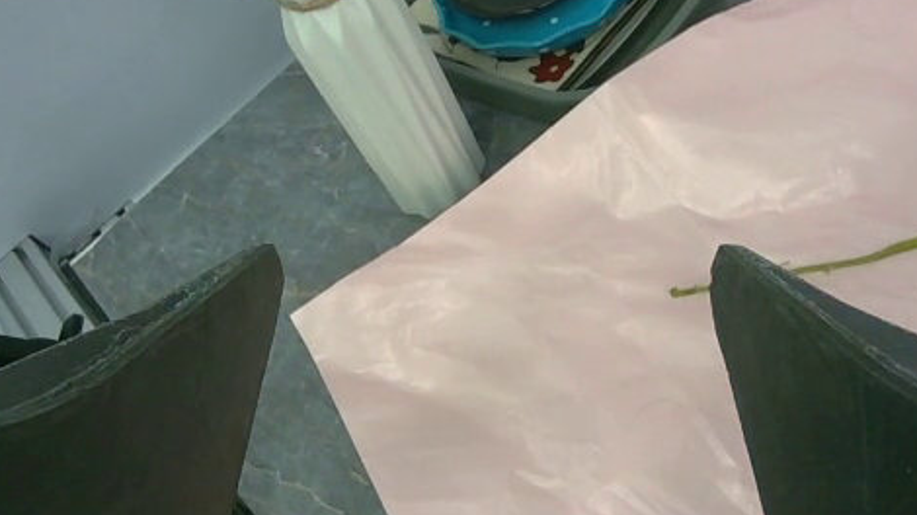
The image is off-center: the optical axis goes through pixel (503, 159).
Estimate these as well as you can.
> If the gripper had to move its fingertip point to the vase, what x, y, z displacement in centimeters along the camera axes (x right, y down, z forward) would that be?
(-8.8, -9.4, 32.3)
